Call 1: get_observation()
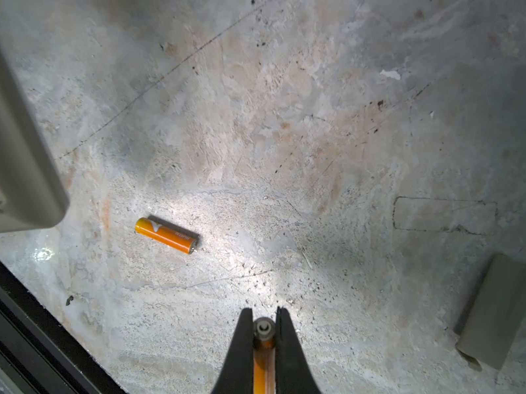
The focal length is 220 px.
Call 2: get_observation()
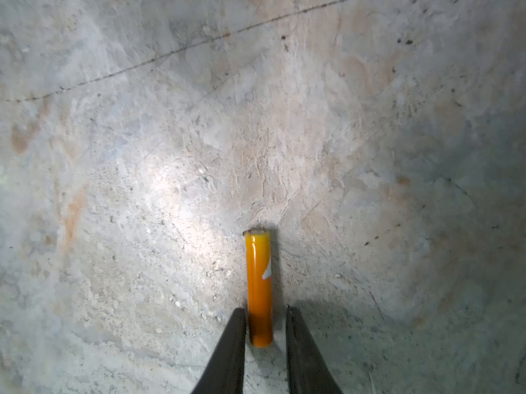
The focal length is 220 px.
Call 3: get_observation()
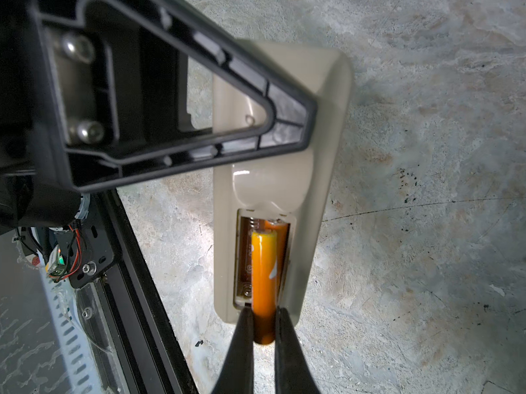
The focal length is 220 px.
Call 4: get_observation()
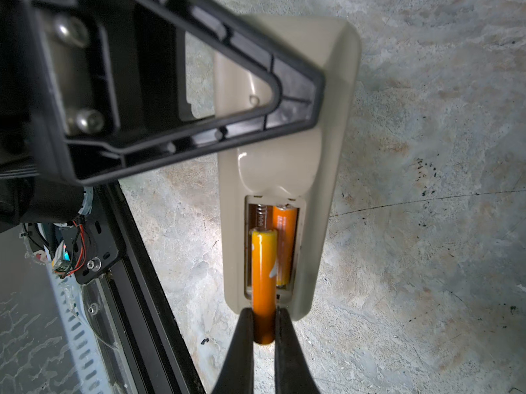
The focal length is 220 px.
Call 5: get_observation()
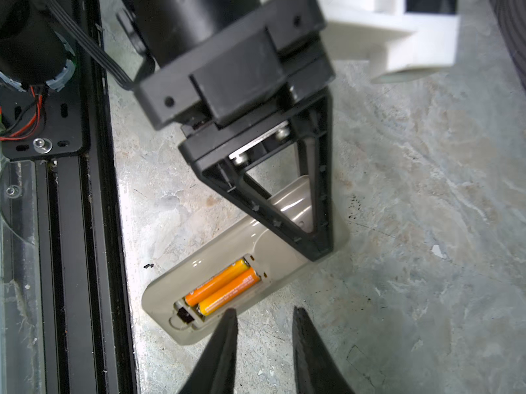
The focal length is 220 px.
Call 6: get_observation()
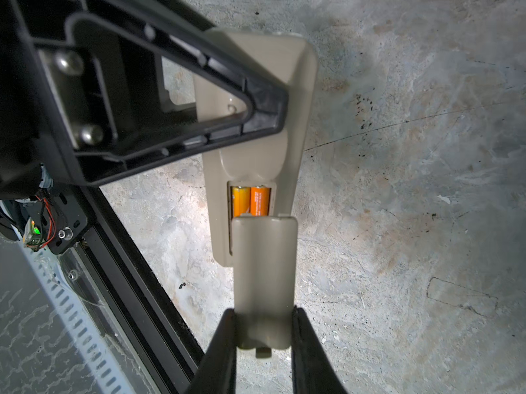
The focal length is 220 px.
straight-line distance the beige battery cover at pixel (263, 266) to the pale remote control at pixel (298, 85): 2.6 in
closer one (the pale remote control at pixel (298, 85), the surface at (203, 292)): The pale remote control at pixel (298, 85)
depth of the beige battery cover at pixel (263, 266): 3.3 in
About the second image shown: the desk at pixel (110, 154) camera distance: 3.9 in
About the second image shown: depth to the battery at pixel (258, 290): 3.5 in
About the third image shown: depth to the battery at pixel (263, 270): 3.3 in
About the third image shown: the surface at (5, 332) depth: 11.5 in
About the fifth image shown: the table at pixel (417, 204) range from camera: 12.7 in
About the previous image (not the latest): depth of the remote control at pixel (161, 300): 5.3 in
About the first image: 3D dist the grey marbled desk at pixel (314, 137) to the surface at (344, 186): 1.3 in
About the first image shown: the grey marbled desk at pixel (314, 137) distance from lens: 5.4 in
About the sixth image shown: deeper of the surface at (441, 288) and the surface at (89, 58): The surface at (441, 288)
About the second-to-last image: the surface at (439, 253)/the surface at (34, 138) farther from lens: The surface at (439, 253)
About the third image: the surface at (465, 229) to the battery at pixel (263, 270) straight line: 8.3 in
